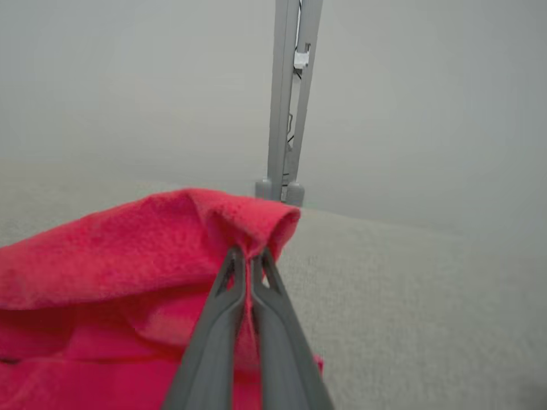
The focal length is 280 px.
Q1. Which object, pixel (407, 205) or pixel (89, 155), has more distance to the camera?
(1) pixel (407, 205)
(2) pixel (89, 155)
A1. 2

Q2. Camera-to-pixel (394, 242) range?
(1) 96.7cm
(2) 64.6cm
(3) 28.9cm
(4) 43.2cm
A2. 3

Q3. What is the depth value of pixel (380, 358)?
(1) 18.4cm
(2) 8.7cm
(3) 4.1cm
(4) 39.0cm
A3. 1

